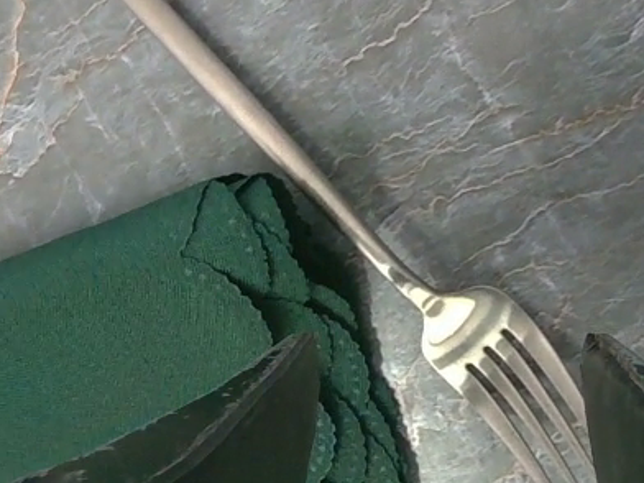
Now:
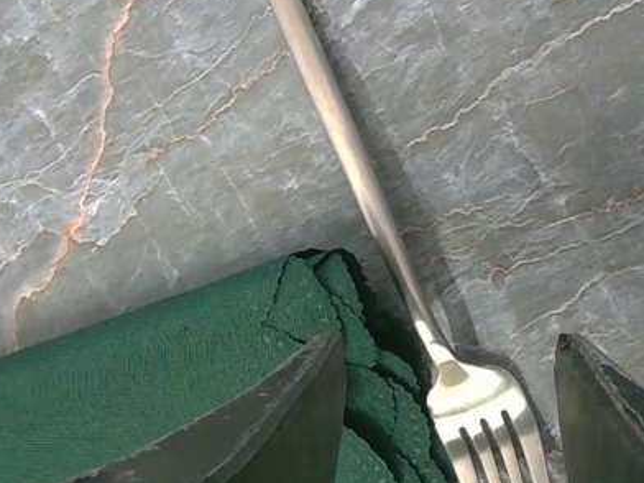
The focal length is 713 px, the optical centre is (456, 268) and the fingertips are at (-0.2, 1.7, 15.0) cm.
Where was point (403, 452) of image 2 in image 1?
[341, 394]
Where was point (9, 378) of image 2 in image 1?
out of view
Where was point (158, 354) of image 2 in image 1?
[74, 289]
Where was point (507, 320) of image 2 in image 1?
[450, 252]
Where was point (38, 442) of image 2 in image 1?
out of view
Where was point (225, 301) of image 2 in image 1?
[141, 230]
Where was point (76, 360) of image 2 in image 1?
out of view
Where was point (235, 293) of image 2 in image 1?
[151, 221]
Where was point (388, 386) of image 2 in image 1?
[323, 323]
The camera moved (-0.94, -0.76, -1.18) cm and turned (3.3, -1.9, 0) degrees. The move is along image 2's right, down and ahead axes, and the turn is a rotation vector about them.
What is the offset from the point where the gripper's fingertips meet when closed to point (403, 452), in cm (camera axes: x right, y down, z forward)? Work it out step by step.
Same point in image 1: (341, 394)
Lens distortion: small
With the camera's turn undone = (341, 394) rotated by (-3.3, 1.9, 0) degrees = (364, 436)
Shift in x = 364 − 403 = -39 px
Pixels from centre = 364 − 456 = -92 px
Depth = (focal length × move right − pixels from centre × move ahead) / shift = (713 × (-0.94) − (-92) × (-1.18)) / (-39) = (-670.22 − 108.56) / (-39) = -778.78 / (-39) = 20.0 cm
Right of the camera = (x − centre x) × depth / focal length = (403 − 456) × 20.0 / 713 = -1.5 cm
Down from the camera = (y − centre y) × depth / focal length = (452 − 268) × 20.0 / 713 = 5.2 cm
From the fingertips = (right, down, depth) − fingertips = (-1.5, 5.2, 20.0) − (-0.2, 1.7, 15.0) = (-1.3, 3.5, 5.0) cm
Between the fingers? no
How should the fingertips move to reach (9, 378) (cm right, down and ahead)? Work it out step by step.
Same point in image 1: out of view, so can't triangulate
Depth by eye ≈ 21.1 cm
Right of the camera ≈ -13.4 cm
Down from the camera ≈ 3.3 cm
From the fingertips = (right, down, depth) − fingertips = (-13.4, 3.3, 21.1) − (-0.2, 1.7, 15.0) = (-13.2, 1.6, 6.1) cm
Between the fingers? no
